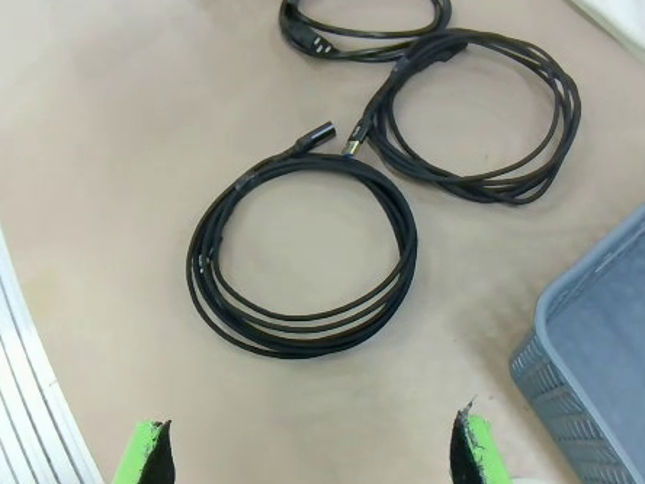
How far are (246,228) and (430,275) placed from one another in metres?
0.147

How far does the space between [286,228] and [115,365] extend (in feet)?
0.573

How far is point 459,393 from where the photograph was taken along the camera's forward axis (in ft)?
1.128

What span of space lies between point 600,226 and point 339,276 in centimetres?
20.9

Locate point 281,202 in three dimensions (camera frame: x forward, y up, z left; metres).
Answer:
(0.415, 0.031, 0.033)

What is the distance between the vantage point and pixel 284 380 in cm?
36.4

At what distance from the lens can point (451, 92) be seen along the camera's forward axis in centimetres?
43.0

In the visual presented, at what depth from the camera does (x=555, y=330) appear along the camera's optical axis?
34.4cm

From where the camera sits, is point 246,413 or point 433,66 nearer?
point 246,413

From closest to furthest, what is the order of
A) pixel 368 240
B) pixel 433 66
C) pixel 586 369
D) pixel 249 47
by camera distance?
pixel 586 369 → pixel 368 240 → pixel 433 66 → pixel 249 47

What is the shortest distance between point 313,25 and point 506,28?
18.1 centimetres

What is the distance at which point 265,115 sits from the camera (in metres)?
0.448

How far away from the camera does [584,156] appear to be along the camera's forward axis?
39.2cm

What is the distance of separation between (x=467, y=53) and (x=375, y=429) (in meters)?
0.330

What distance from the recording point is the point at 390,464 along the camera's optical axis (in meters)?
0.333

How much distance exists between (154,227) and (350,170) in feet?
0.555

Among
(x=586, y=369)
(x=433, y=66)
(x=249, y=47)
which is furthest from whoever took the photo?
(x=249, y=47)

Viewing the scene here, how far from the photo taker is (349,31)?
1.445 feet

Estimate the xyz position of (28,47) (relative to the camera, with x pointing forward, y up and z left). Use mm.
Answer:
(550, 248, 361)

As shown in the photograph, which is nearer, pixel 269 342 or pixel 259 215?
pixel 269 342

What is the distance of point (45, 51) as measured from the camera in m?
0.539

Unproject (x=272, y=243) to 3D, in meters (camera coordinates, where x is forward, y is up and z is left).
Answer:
(0.403, -0.001, 0.039)

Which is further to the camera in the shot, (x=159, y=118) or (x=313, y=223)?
(x=159, y=118)
